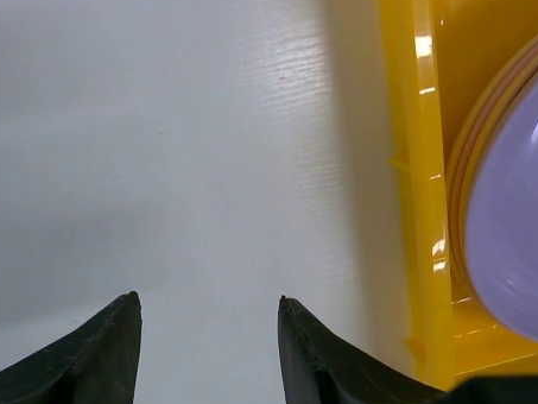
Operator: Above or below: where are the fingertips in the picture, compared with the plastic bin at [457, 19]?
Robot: below
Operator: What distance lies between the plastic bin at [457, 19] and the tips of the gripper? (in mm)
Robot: 213 mm
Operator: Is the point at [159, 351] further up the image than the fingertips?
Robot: no
